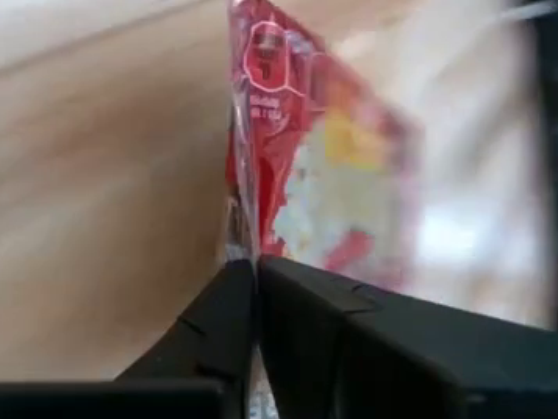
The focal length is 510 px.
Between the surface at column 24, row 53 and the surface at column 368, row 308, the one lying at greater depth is the surface at column 24, row 53.
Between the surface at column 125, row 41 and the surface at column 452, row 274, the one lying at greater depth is the surface at column 452, row 274.
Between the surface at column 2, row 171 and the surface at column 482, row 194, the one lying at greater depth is the surface at column 482, row 194.
